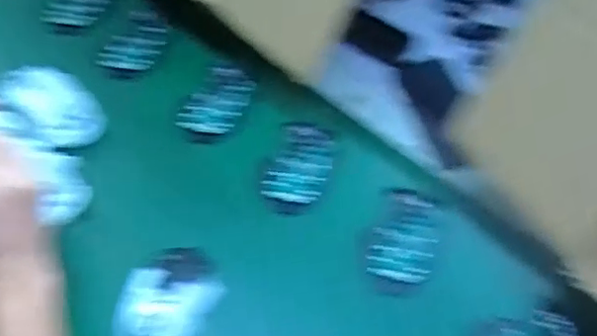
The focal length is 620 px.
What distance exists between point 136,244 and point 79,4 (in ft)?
1.26

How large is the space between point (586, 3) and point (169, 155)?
46.3 cm

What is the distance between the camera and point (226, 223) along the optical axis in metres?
0.65

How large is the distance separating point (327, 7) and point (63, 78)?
0.32 metres

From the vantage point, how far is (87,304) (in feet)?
1.94

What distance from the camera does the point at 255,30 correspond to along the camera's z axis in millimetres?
680

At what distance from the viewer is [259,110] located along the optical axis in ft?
2.42

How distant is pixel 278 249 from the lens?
2.095 feet

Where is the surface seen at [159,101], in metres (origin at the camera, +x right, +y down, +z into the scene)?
(-0.165, -0.079, 0.735)

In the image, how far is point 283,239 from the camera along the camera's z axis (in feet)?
2.11

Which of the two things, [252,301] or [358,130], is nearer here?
[252,301]

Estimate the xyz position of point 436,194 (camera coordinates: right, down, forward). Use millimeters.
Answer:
(145, 28, 653)

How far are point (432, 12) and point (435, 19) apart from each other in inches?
0.64

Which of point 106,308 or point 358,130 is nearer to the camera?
point 106,308

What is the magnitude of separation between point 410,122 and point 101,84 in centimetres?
37.4

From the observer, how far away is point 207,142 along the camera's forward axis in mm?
702

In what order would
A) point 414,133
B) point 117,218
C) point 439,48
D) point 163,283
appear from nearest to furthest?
point 163,283 → point 117,218 → point 414,133 → point 439,48

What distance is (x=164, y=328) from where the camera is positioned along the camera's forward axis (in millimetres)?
569

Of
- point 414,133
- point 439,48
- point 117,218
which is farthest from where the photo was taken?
point 439,48

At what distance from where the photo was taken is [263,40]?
26.82 inches

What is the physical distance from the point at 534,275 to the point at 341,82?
0.33 meters

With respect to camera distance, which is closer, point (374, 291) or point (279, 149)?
point (374, 291)

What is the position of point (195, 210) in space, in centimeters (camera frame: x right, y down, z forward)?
(-11.0, 4.5, 65.9)
